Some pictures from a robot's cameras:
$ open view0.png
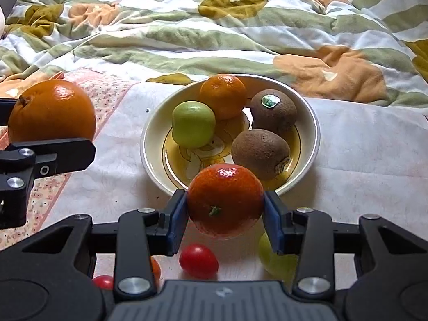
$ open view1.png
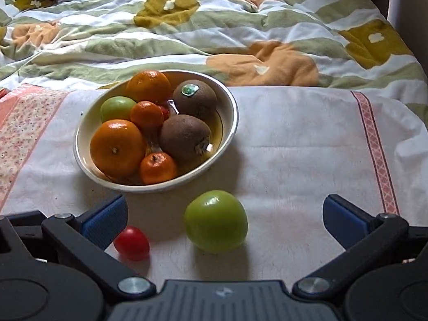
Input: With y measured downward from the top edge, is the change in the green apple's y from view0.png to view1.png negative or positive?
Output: positive
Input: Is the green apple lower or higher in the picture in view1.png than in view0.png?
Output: lower
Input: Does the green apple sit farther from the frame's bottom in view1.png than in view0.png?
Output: no
